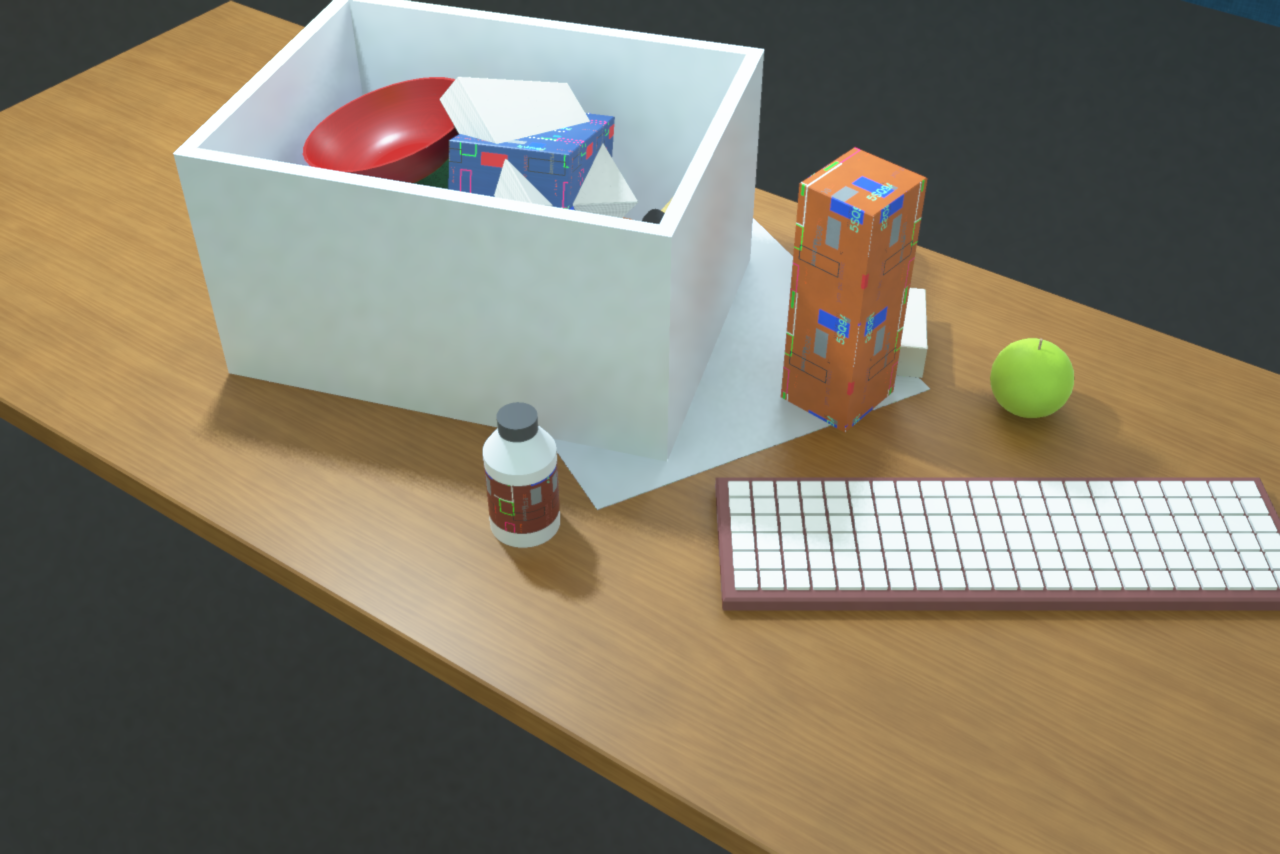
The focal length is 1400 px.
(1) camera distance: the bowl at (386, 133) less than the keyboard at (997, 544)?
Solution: no
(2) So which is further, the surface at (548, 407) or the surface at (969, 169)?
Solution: surface at (969, 169)
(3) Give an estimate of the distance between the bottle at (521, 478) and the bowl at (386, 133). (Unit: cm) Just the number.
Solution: 39.6
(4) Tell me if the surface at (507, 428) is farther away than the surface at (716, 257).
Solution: no
